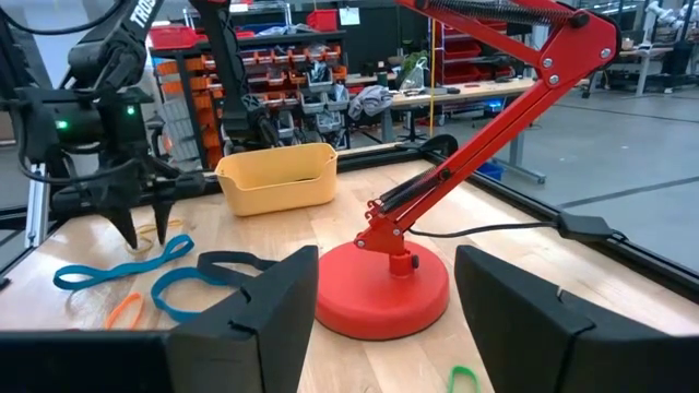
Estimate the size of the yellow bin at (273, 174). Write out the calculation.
True span ≈ 18.4 cm
Edges: (222, 188), (335, 170)
Span in pixels = sqrt((335 - 222)^2 + (188 - 170)^2) = 114 px
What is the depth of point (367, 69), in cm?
339.5
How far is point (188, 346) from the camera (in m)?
0.039
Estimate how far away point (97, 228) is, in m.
0.602
